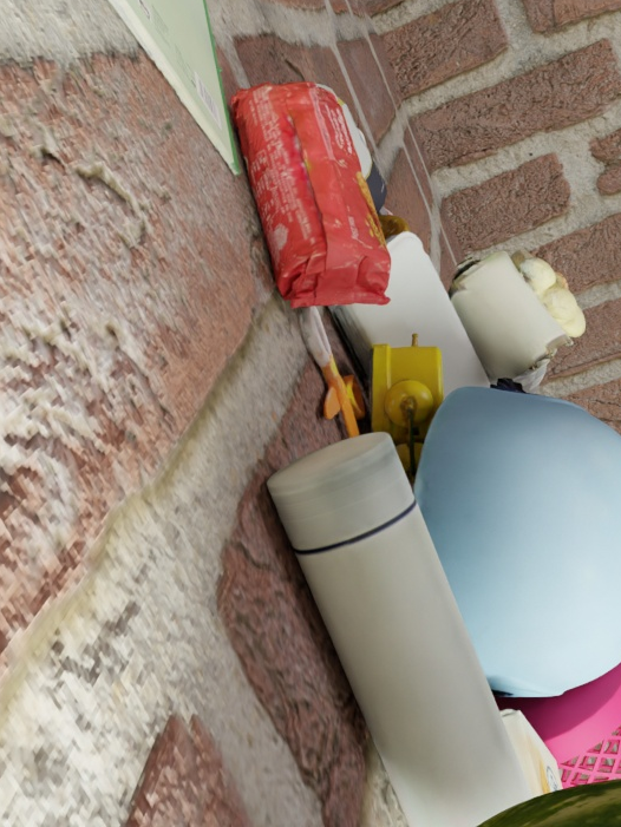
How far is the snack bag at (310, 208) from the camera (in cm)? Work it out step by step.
Edges: (283, 84), (342, 304)
Physical span ~ 15.0 cm
Span in pixels = sqrt((342 - 283)**2 + (304 - 84)**2) = 228 px
Focal length ~ 1080 px
Depth = focal length * physical span / span in pixels = 1080 * 15.0 / 228 = 71.1 cm
